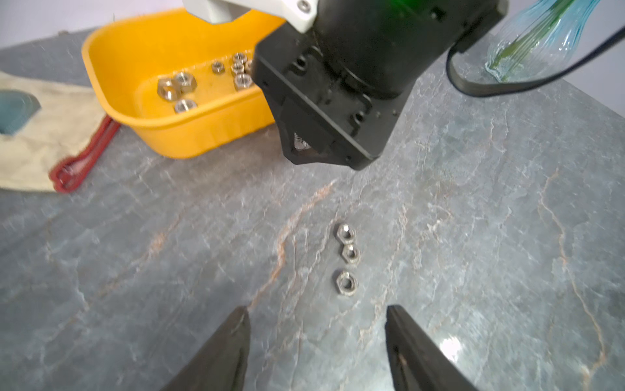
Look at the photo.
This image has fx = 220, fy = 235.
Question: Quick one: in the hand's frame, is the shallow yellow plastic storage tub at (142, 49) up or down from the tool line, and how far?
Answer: Move the gripper 11.3 cm up.

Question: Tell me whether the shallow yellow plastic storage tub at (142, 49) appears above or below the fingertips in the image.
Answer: The shallow yellow plastic storage tub at (142, 49) appears above the fingertips in the image.

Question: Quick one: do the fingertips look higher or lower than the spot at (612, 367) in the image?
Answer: The fingertips are higher in the image.

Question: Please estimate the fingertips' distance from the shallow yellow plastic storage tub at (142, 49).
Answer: That's about 34.3 cm.

